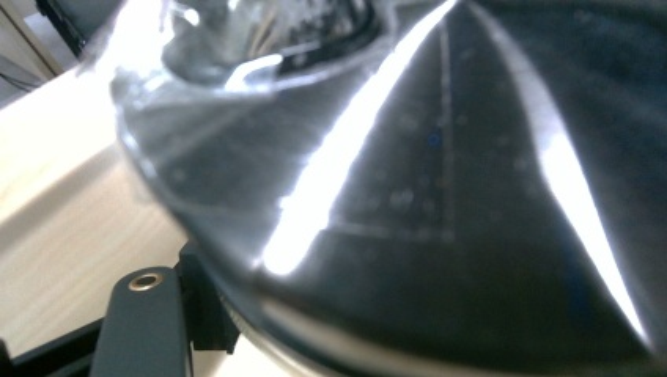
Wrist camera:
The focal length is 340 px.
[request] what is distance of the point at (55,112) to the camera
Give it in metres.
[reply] 0.366 m
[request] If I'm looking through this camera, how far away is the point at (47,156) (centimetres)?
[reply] 32.5 cm
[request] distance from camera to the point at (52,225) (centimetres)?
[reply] 27.9 cm
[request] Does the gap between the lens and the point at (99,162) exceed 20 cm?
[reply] yep
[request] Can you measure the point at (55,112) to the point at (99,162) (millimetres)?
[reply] 111 mm
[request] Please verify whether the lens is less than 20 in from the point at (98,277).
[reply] yep
